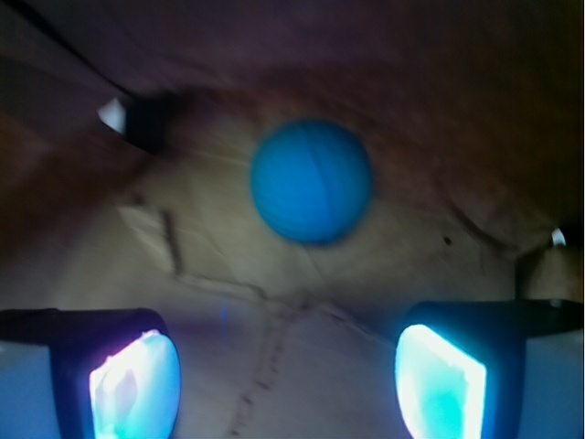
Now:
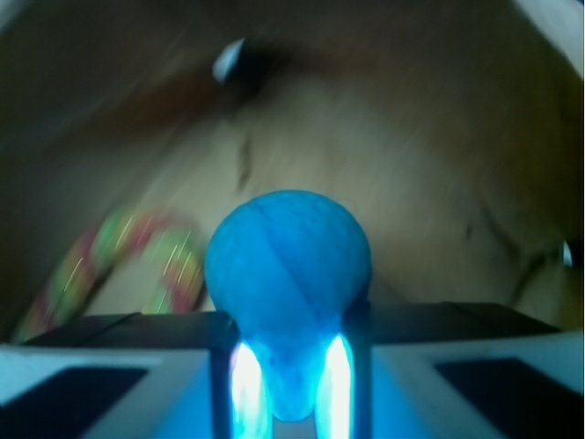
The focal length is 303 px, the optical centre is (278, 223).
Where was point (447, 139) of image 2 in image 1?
[397, 150]
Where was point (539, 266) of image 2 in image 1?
[535, 260]
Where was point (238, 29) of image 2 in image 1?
[102, 87]
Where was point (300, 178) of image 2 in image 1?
[245, 245]
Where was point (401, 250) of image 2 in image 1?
[389, 291]
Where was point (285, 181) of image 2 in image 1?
[229, 254]
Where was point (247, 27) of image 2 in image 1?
[114, 82]
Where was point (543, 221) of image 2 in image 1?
[528, 213]
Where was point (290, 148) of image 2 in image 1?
[221, 210]
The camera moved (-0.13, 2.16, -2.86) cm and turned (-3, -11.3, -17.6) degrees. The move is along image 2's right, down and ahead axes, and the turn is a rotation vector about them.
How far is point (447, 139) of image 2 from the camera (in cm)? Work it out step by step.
Match in image 1: (397, 150)
Lens distortion: small
With the camera's turn undone = (397, 150) rotated by (3, 11.3, 17.6) degrees = (496, 178)
Shift in x = 496 - 447 = 49 px
Pixels from centre = 496 - 278 = 218 px
Depth = (focal length · move right - pixels from centre · move ahead) / shift = (303 · (-0.13) - 218 · (-2.86)) / 49 = (-39.39 - (-623.48)) / 49 = 584.09 / 49 = 11.9 cm
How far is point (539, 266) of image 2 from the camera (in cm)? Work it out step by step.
Match in image 1: (535, 260)
Lens distortion: too large to triangulate
Estimated depth ≈ 11.2 cm
